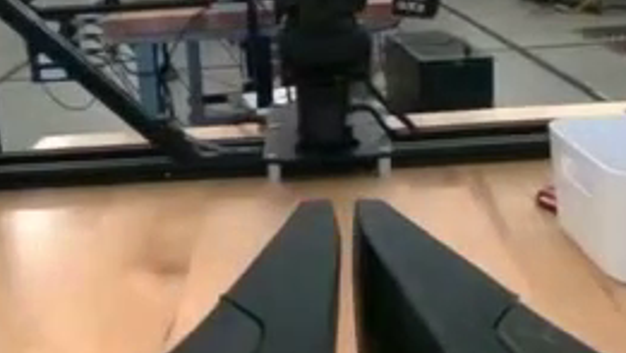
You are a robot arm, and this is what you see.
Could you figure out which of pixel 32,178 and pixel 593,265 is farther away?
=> pixel 32,178
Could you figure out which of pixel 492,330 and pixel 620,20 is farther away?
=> pixel 620,20
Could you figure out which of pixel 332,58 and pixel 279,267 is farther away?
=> pixel 332,58
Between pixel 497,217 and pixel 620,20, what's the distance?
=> 484.8 cm
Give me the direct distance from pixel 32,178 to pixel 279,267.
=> 75.7 cm
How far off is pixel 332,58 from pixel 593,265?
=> 30.2 cm
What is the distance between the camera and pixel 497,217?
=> 65.6 cm
